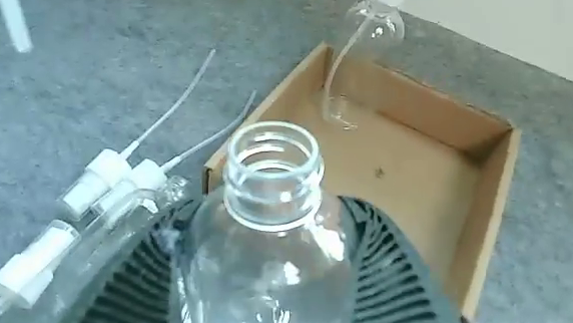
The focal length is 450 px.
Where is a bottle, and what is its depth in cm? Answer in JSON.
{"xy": [264, 247], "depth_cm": 10.5}
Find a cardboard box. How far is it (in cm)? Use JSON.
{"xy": [428, 156], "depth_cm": 32.8}
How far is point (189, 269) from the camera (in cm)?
10.4
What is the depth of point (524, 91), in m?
0.399
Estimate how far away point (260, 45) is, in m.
0.390
